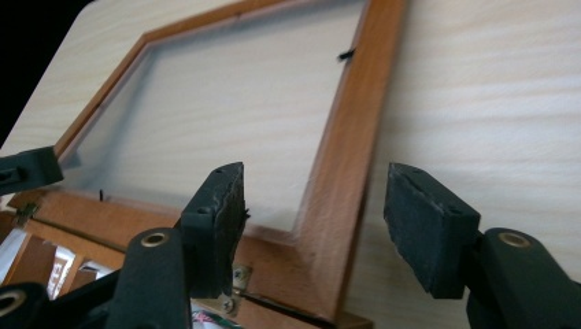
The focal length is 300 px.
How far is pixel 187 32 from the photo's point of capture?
10.91 inches

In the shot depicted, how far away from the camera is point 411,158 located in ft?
0.450

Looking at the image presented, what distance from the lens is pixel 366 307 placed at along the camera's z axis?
4.83 inches

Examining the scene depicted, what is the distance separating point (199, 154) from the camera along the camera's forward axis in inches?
8.22

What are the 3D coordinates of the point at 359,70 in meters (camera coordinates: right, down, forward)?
(0.030, -0.040, 0.129)

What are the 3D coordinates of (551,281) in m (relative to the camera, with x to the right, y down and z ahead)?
(0.046, 0.021, 0.052)

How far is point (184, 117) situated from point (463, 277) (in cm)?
21.7

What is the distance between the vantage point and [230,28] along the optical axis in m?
0.251

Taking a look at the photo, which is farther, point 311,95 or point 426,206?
point 311,95

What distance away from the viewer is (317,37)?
0.196 metres

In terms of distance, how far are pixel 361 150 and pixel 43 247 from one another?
19.6 cm

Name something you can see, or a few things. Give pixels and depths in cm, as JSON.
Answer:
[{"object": "lid", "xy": [347, 158], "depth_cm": 10.6}]

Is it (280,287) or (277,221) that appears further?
(277,221)

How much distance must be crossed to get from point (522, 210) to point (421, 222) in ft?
0.210

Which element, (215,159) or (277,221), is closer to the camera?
(277,221)

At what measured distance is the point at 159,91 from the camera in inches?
10.57

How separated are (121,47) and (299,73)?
27.3 cm

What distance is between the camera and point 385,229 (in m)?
0.131
